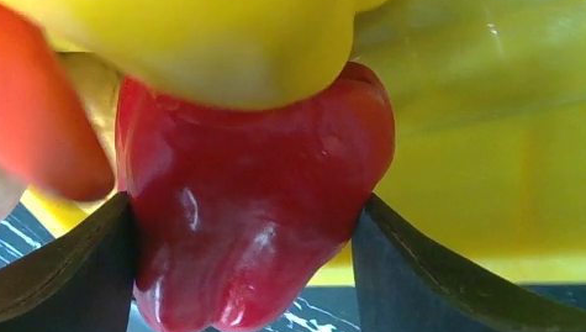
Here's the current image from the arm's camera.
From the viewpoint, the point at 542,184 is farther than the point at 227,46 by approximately 0.065 meters.
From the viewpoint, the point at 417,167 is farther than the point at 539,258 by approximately 0.039 meters.
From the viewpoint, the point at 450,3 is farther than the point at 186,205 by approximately 0.043 meters.
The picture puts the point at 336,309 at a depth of 0.311 meters.
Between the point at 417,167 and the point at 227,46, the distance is 0.107 meters.
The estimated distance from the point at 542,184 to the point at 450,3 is 0.059 meters.
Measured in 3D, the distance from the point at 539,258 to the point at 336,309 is 0.187 meters.
